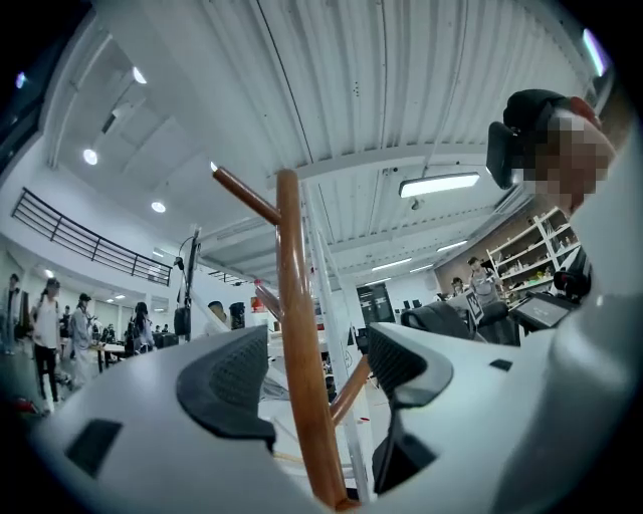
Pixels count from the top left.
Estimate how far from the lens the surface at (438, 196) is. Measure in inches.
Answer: 87.8 in
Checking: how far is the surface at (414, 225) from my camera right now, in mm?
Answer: 3194 mm
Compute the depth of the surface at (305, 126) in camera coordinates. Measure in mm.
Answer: 1046 mm
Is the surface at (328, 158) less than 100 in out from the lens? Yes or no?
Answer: Yes
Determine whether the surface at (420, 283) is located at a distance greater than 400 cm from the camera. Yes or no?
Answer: Yes
